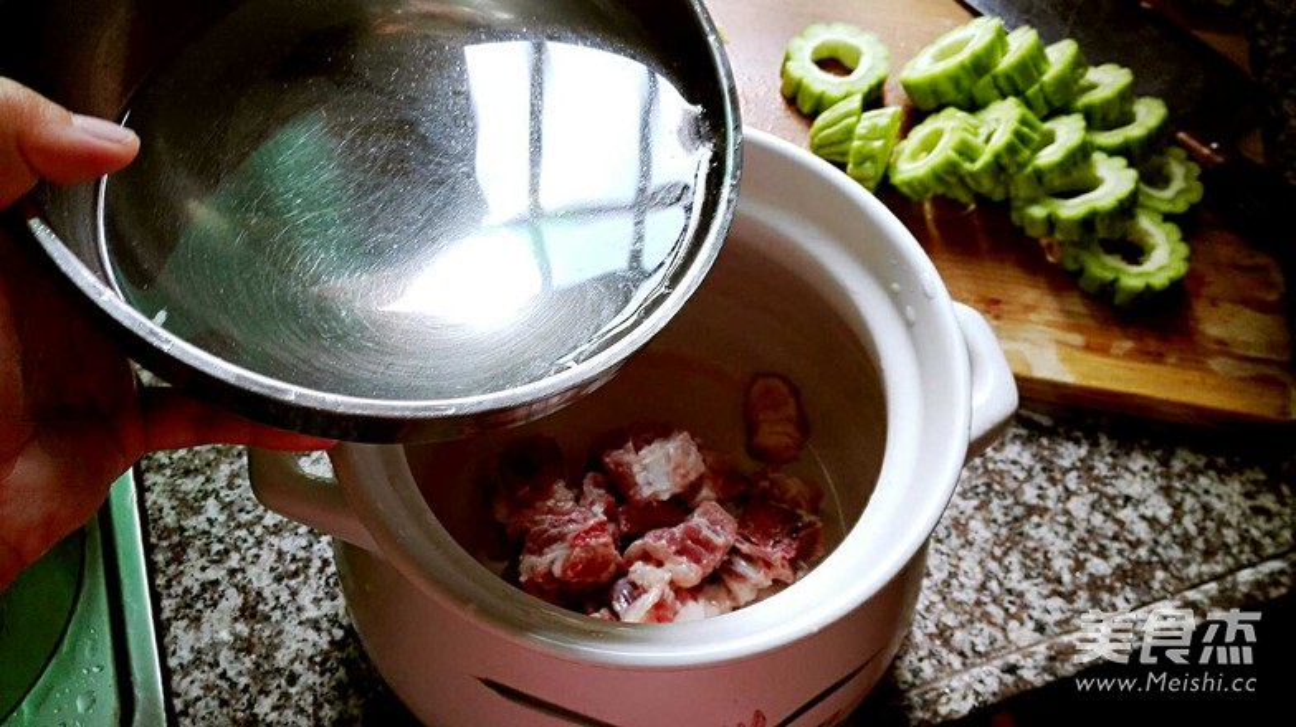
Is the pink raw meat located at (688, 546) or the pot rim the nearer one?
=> The pot rim
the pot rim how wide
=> 6.7 inches
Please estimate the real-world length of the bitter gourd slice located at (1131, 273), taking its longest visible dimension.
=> 2.0 inches
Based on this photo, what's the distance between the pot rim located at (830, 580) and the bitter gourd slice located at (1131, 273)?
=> 11.3 inches
